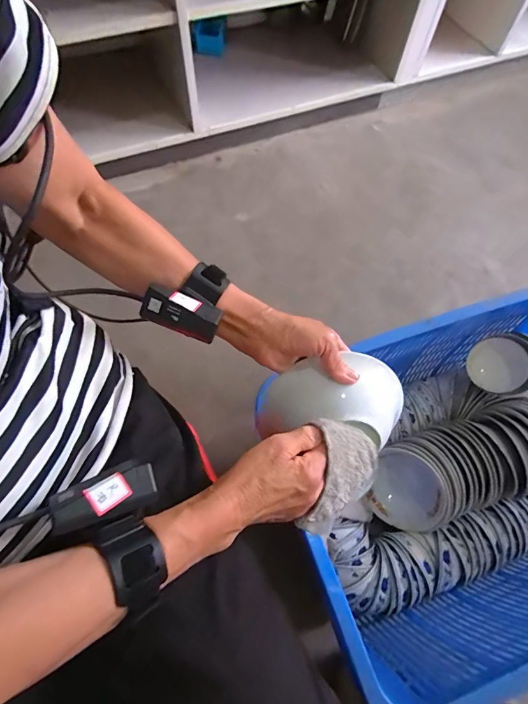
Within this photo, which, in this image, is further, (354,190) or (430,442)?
(354,190)

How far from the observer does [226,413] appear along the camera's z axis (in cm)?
104.8

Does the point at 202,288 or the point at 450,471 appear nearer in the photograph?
the point at 202,288

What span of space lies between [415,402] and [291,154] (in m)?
1.09

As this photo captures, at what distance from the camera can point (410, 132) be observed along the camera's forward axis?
1493mm

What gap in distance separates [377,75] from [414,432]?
4.645ft

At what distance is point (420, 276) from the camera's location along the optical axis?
1152 mm

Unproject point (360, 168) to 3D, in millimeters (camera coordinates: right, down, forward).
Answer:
(382, -727, 1491)

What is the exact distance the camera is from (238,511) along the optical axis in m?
0.31

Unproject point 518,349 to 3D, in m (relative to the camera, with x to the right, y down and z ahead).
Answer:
(0.517, -0.005, 0.766)

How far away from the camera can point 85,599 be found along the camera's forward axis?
233 millimetres

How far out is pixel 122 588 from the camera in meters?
0.24

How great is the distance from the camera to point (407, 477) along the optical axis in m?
0.79

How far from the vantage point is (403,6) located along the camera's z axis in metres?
1.26

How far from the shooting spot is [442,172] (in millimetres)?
1443

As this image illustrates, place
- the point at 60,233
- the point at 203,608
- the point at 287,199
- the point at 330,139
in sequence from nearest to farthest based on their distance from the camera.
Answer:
the point at 203,608 → the point at 60,233 → the point at 287,199 → the point at 330,139

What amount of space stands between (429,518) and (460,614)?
0.16 meters

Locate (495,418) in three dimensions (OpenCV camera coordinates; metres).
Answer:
(0.479, 0.138, 0.783)

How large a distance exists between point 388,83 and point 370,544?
161.5cm

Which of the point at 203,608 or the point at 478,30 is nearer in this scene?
the point at 203,608

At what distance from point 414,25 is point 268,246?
875 millimetres

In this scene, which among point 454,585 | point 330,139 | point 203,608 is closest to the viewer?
point 203,608

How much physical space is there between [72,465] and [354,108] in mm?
1738
